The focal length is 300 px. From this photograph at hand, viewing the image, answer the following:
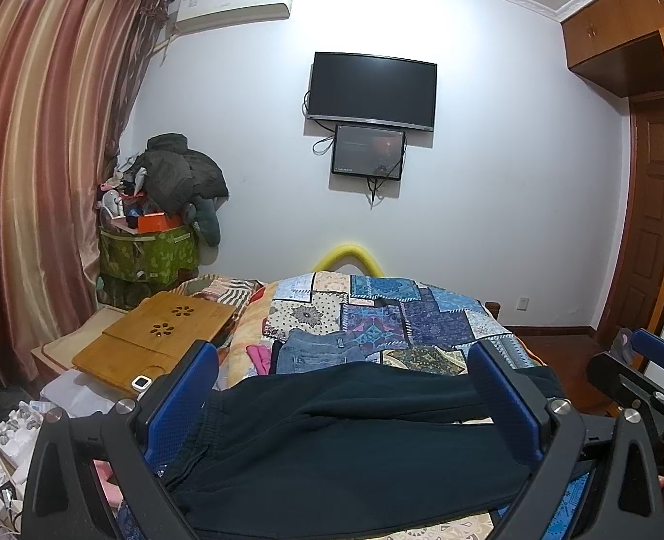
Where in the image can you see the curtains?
(35, 139)

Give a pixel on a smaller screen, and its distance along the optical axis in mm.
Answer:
[368, 151], 1561 mm

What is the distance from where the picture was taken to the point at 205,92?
158.5 cm

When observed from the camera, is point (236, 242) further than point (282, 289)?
Yes

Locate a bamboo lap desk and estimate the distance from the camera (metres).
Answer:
(156, 338), 0.734 metres

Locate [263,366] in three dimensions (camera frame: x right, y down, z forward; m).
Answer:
(-0.163, 0.228, 0.671)

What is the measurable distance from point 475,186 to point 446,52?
88.4 cm

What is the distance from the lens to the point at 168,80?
5.132 feet

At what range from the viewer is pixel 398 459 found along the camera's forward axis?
1.118 ft

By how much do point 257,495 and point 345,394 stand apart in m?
0.26

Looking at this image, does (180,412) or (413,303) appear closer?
(180,412)

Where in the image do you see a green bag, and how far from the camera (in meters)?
(147, 254), 1.428 meters

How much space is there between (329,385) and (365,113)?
1.47 m

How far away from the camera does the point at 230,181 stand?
68.93 inches

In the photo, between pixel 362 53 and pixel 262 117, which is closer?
pixel 362 53

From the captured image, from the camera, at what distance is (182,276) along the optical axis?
166.1cm

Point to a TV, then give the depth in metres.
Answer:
[373,91], 1.455 metres

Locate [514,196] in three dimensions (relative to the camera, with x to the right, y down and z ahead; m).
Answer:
(1.165, -0.464, 1.618)

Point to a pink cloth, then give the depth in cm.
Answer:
(258, 358), 69.2 cm

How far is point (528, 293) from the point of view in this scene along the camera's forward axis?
5.879ft

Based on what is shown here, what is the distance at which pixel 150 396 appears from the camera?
0.07 meters

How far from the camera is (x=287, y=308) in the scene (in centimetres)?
92.9

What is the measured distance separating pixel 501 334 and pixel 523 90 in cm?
167.8
